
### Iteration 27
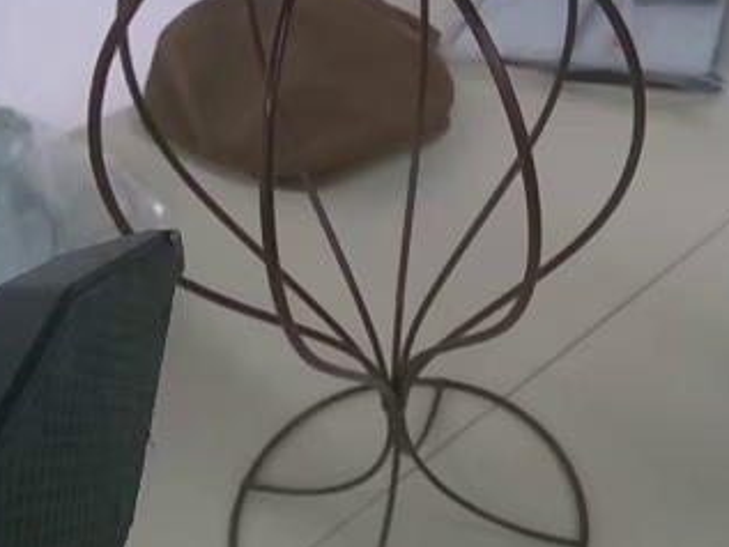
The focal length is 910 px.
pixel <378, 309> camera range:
50 centimeters
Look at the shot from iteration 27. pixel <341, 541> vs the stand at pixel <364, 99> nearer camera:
pixel <341, 541>
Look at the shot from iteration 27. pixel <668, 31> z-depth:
65 centimeters

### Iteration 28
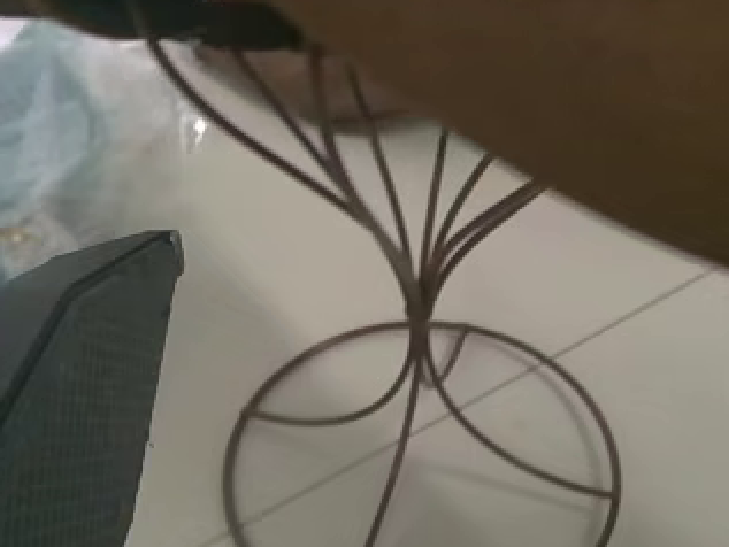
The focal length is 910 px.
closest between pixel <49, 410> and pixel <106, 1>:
pixel <49, 410>
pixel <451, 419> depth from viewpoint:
38 centimeters
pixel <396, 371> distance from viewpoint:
41 centimeters
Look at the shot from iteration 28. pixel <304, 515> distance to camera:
35 centimeters
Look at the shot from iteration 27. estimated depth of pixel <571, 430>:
43 centimeters
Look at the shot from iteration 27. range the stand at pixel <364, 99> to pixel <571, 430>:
26 centimeters
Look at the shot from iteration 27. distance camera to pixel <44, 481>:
7 centimeters
